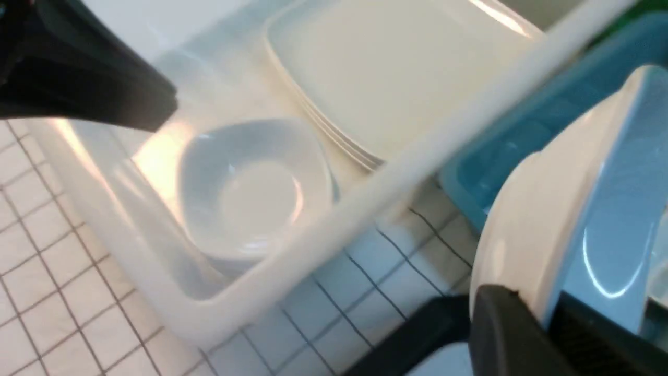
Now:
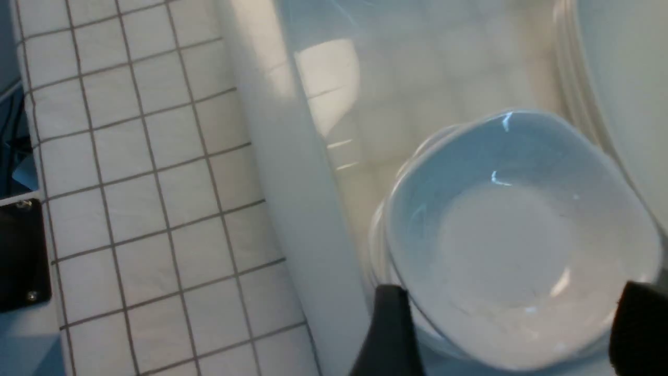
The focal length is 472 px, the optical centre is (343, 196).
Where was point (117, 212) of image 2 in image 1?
[13, 285]
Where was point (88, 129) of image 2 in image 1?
out of view
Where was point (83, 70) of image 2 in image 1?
out of view
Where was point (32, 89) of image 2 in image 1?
out of view
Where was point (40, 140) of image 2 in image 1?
out of view
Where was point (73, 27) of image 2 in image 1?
out of view
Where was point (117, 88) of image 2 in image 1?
out of view
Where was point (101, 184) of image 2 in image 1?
out of view
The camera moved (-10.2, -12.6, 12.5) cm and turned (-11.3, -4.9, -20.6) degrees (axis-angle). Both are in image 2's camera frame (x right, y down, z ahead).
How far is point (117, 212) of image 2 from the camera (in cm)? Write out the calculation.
In image 1: (13, 285)
Lens distortion: small
With the camera's turn undone = (13, 285) rotated by (11.3, 4.9, 20.6) degrees = (74, 82)
Shift in y = 82 - 212 = -130 px
Pixels from centre = 82 - 196 = -114 px
Depth = (focal length * move down - pixels from centre * move ahead) / shift = (472 * (-12.6) - (-114) * 12.5) / (-130) = (-5947.2 - (-1425)) / (-130) = -4522.2 / (-130) = 34.8 cm
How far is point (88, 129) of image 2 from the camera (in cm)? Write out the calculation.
In image 1: out of view, so can't triangulate
Depth by eye ≈ 36.9 cm
